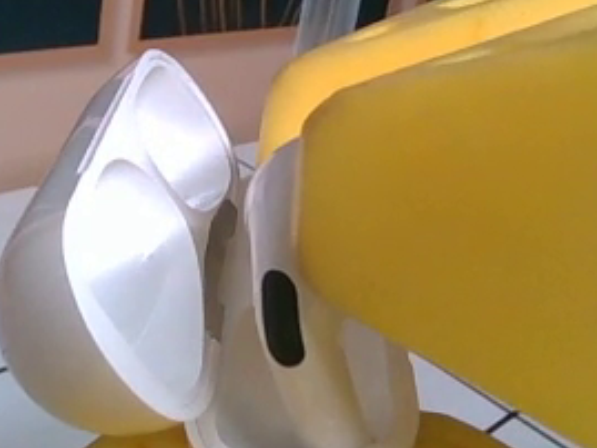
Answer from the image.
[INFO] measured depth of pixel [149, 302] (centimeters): 8.0
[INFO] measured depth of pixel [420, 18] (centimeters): 8.8
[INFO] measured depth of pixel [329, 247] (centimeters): 6.6
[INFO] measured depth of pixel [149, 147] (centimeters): 10.1
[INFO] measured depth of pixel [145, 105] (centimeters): 10.4
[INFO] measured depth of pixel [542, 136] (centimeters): 5.5
